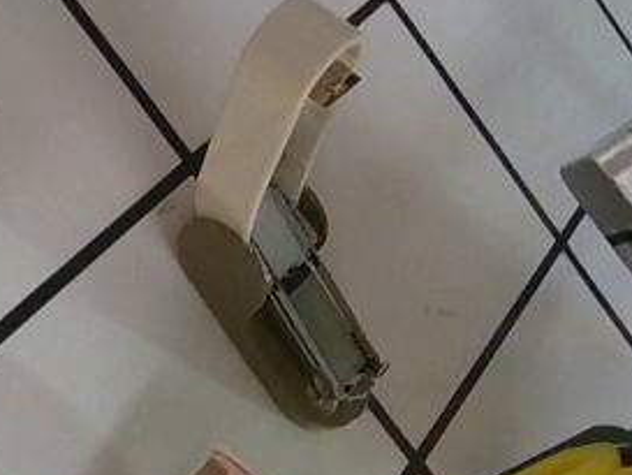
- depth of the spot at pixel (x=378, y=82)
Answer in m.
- Roughly 0.280 metres.
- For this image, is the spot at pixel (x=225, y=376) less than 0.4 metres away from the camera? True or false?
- true
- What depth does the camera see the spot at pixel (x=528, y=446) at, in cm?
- About 28.5 centimetres from the camera.
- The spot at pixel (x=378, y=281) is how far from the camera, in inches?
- 10.3 inches or so.
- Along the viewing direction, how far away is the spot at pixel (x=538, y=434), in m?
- It's 0.288 metres away.
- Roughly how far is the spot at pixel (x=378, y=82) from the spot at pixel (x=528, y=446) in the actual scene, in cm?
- Straight line: 11.6 centimetres.
